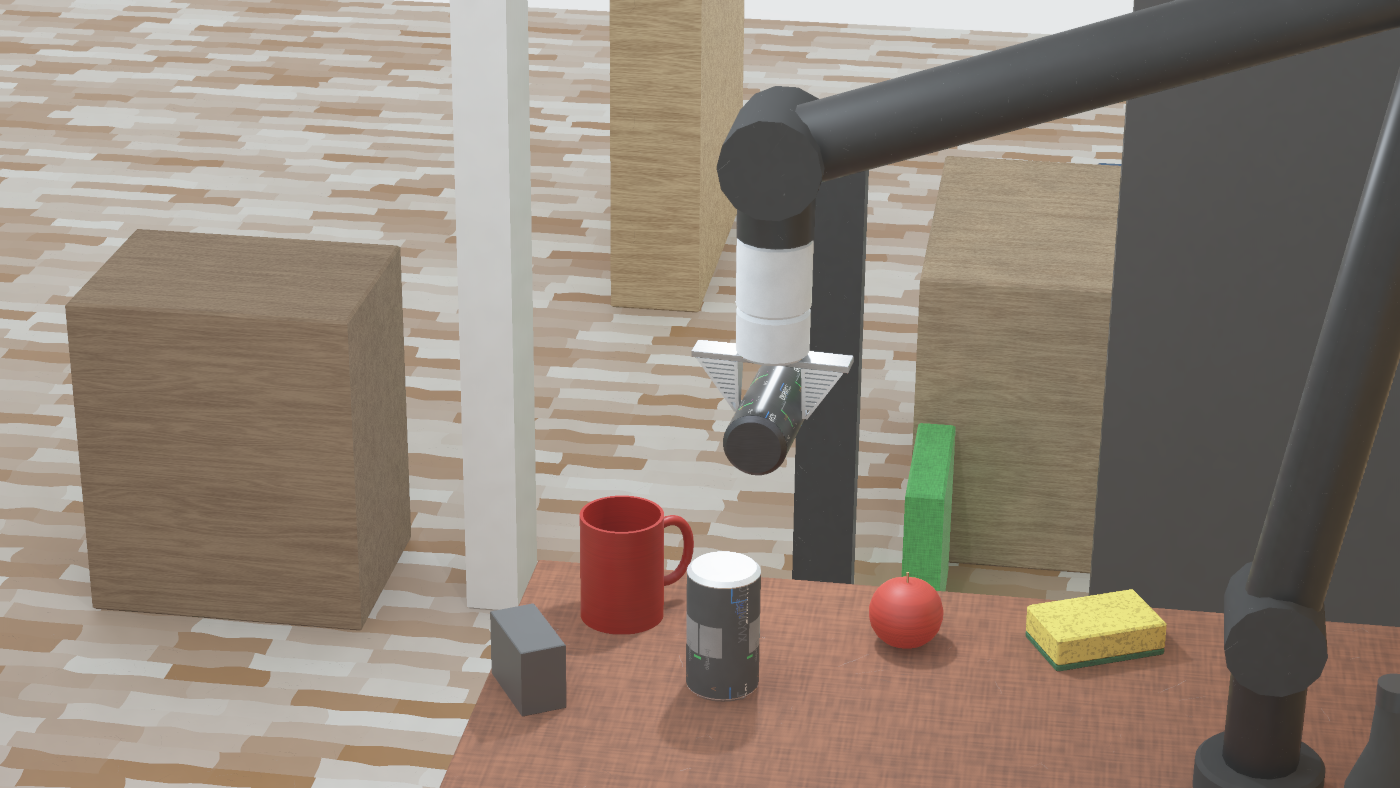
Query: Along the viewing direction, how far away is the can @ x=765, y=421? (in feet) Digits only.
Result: 7.3
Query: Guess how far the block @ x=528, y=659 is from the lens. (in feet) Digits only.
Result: 8.0
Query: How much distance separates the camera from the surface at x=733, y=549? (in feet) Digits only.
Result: 13.6
